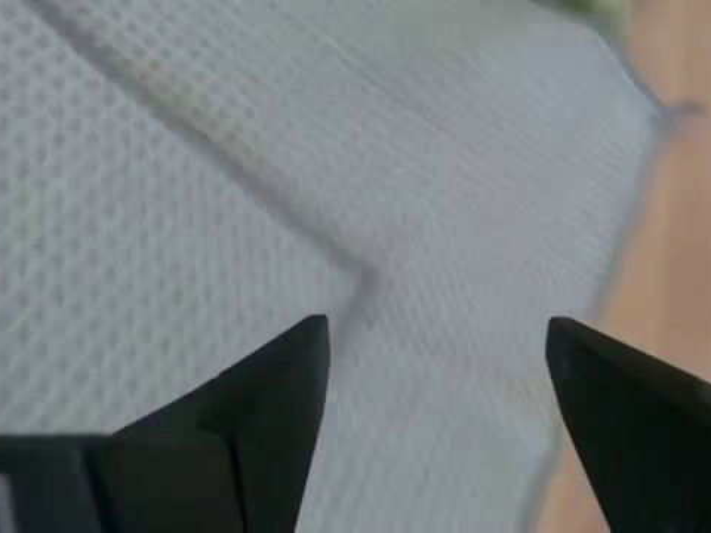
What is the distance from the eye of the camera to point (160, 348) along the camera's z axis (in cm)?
15.8

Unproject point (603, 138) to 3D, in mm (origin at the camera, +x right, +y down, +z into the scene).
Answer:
(131, -68, 245)

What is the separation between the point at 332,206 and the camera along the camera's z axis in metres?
0.19

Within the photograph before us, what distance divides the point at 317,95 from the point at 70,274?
11.0cm

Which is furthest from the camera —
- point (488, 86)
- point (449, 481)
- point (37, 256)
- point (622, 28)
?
point (622, 28)

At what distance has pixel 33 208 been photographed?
15.6 cm

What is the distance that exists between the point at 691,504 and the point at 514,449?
0.478 ft

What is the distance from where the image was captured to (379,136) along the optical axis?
0.660 ft

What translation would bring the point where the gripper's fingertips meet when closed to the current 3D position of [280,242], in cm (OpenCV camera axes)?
(-4.5, -2.7, 7.0)

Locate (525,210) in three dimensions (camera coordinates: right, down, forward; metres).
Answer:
(0.078, -0.026, 0.217)

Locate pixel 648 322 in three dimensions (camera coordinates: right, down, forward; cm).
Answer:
(14.4, 2.7, 22.7)

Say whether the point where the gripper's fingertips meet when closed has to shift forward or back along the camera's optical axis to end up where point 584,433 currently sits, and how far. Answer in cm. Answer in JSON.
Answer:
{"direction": "back", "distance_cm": 3.1}

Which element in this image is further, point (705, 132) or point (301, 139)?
point (705, 132)

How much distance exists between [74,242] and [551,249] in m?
0.19

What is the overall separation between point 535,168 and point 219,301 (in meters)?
0.15

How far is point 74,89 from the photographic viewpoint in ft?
0.55

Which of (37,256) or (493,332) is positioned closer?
(37,256)

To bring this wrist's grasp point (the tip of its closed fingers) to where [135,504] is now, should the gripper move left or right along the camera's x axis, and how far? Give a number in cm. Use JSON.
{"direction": "left", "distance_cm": 3.6}

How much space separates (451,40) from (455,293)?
122 mm

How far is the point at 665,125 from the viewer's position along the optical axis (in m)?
0.26

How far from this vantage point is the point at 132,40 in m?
0.18

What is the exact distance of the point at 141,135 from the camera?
0.17 m

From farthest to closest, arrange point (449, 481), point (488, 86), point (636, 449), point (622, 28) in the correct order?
1. point (622, 28)
2. point (488, 86)
3. point (449, 481)
4. point (636, 449)

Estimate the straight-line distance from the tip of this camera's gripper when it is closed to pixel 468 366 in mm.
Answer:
90

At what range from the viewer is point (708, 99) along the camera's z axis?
28.2cm

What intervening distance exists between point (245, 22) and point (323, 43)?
3.2 centimetres

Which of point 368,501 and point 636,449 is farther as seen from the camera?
point 368,501
